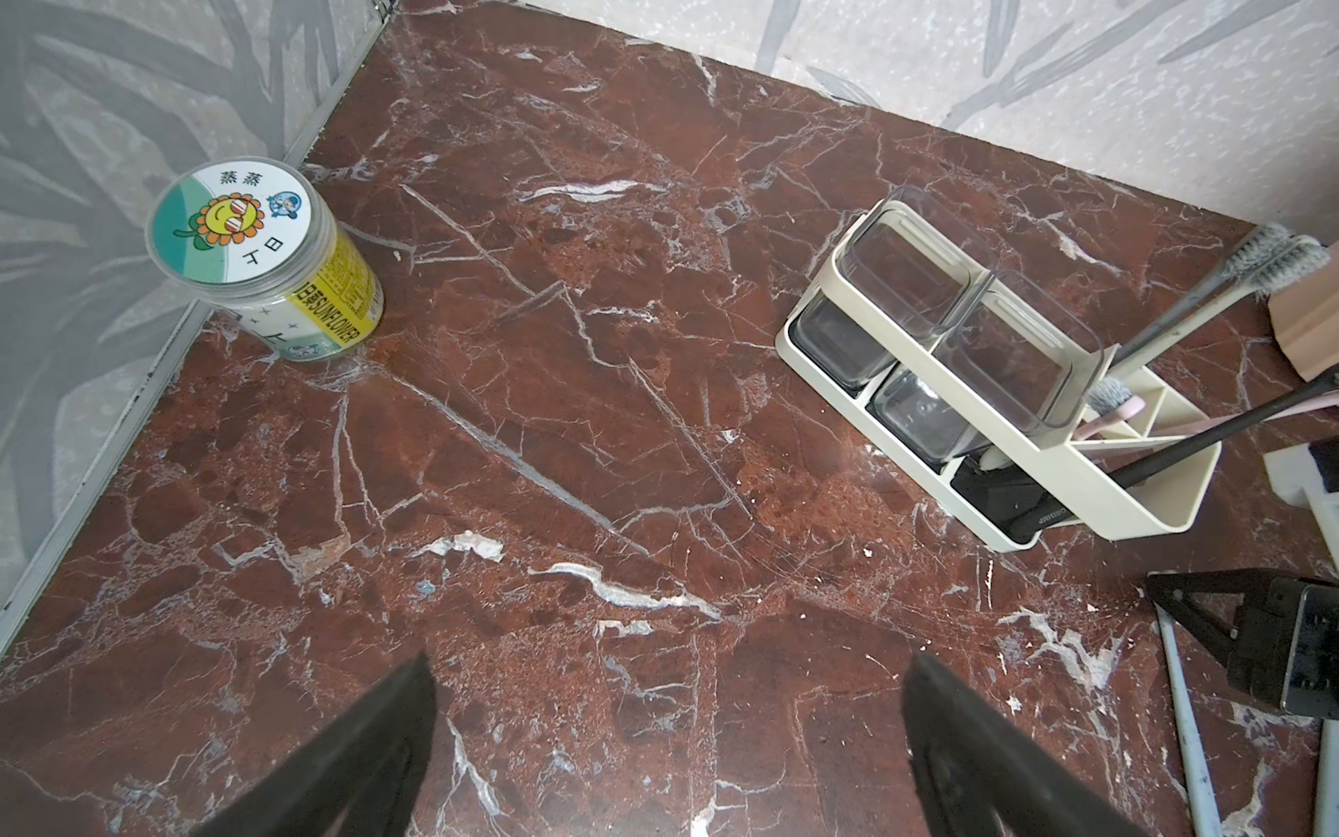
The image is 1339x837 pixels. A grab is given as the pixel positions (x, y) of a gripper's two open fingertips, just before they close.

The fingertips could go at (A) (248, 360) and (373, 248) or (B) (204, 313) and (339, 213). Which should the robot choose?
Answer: B

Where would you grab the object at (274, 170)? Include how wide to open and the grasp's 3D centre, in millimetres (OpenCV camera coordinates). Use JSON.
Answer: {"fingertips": [[197, 308], [337, 212]], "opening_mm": 90, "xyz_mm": [-235, -88, 278]}

